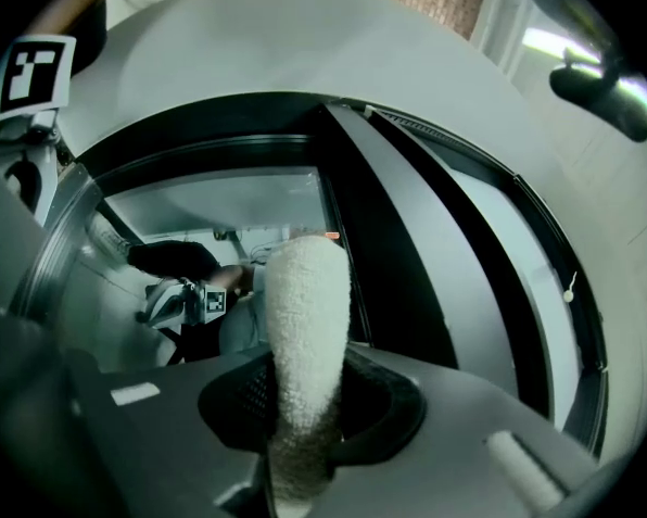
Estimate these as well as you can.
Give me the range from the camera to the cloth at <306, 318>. 7.6 centimeters
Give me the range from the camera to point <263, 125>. 28.4 centimeters
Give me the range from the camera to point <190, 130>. 24.8 centimeters
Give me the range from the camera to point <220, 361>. 5.9 centimeters
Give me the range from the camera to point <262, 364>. 7.0 centimeters
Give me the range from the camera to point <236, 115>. 25.2 centimeters
